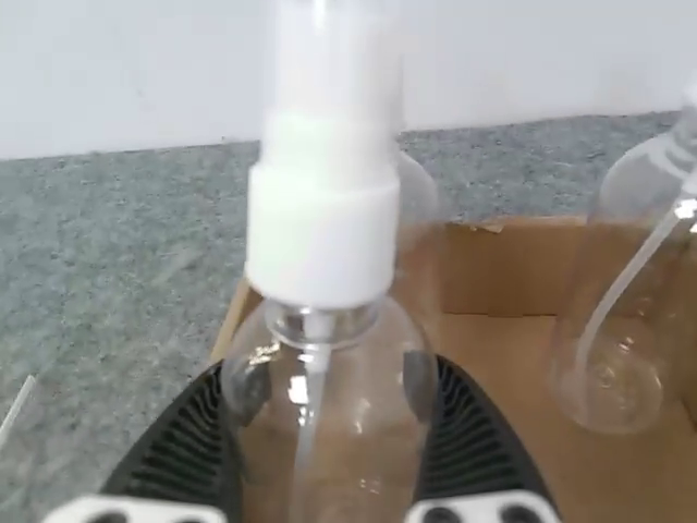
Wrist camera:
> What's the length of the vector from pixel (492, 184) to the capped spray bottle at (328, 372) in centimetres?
approximately 20.7 cm
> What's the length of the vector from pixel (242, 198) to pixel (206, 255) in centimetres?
approximately 4.6 cm
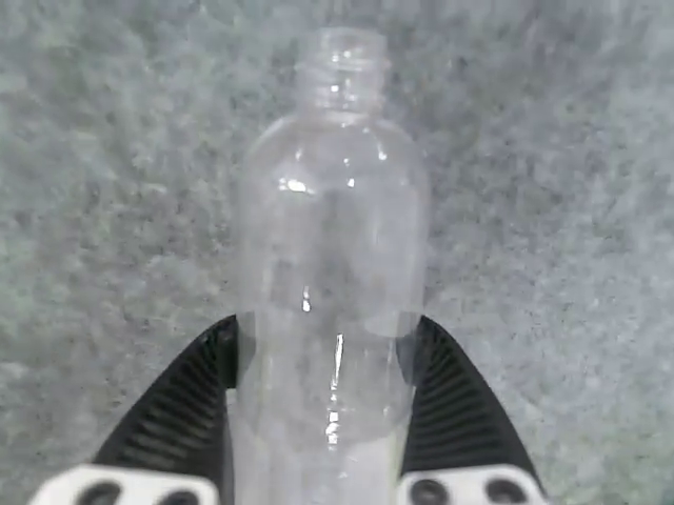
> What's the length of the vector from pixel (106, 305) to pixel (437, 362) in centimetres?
approximately 10.4 cm
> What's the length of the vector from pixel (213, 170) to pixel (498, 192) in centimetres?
approximately 9.2 cm
